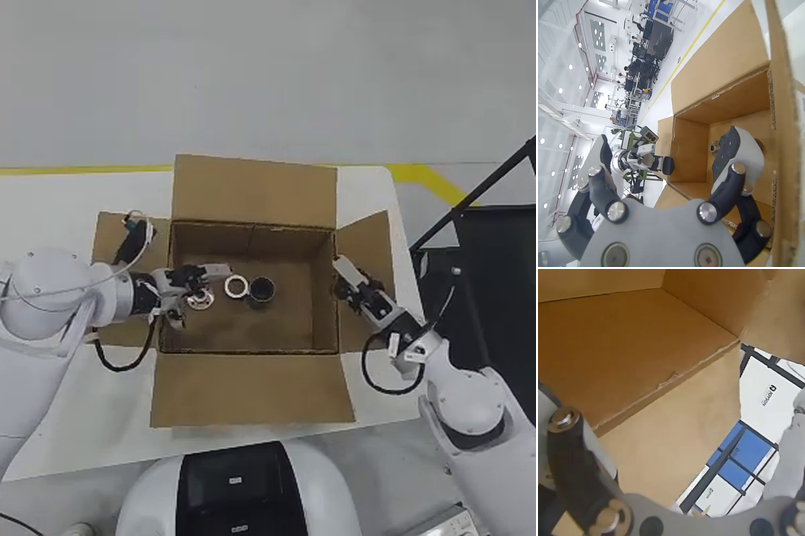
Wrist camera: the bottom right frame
1. In terms of distance from the camera, does the surface at (761, 417) exceed the surface at (780, 302)?
(A) No
(B) Yes
B
2. Please estimate how far the surface at (761, 417) lies from the surface at (747, 395).
(A) 0.185 meters
(B) 0.392 meters
(C) 0.088 meters
(D) 0.828 meters
B
3. Any idea how far the surface at (578, 280) is from the surface at (780, 302)?
(A) 0.236 meters
(B) 0.108 meters
(C) 0.518 meters
(D) 0.049 meters
A
4. What distance is the surface at (606, 300) from the camera at?
(A) 0.102 meters
(B) 0.511 meters
(C) 0.299 meters
(D) 0.175 meters
C
